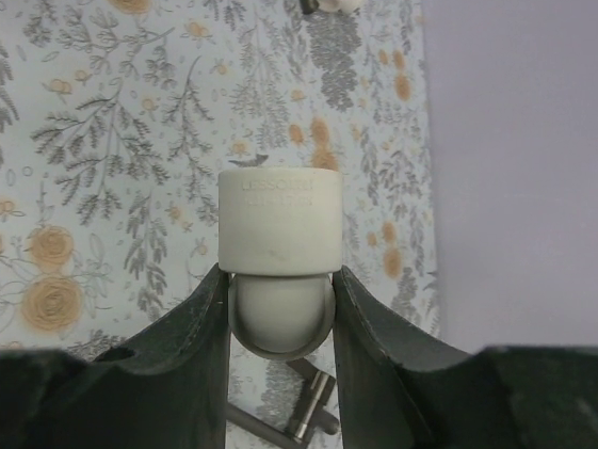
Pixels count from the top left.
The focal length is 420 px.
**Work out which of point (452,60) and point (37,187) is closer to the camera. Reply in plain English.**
Looks like point (37,187).

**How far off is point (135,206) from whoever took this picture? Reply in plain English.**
It's roughly 339 millimetres from the lens.

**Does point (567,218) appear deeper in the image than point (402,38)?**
No

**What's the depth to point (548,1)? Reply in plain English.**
It's about 541 millimetres away.

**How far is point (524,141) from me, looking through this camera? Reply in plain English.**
563 millimetres from the camera.

